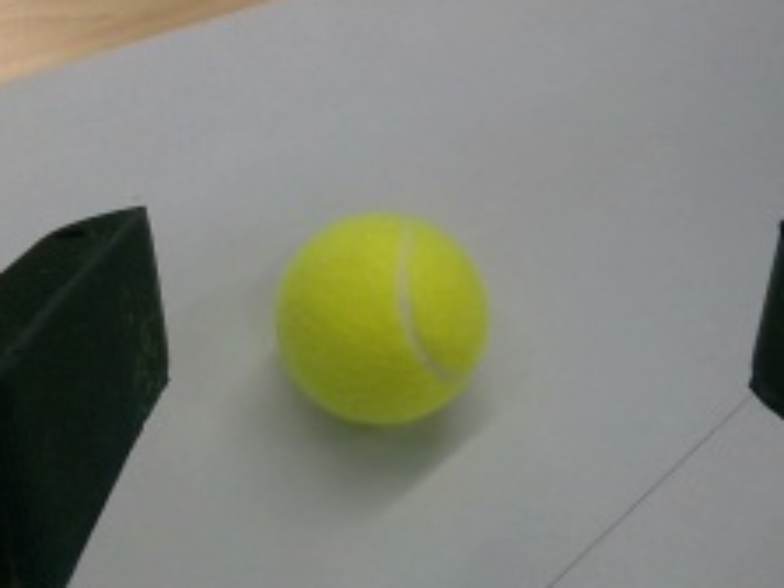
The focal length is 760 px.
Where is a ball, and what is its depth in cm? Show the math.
Pixel: (379, 320)
Opposite edges: (278, 320), (488, 320)
Span in pixels = 488 - 278 = 210 px
Physical span ~ 6.3 cm
Distance from the camera = focal length * physical span / span in pixels = 760 * 6.3 / 210 = 22.8 cm
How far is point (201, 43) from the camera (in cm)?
36.5
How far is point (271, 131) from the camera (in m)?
0.335
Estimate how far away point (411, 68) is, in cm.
38.0
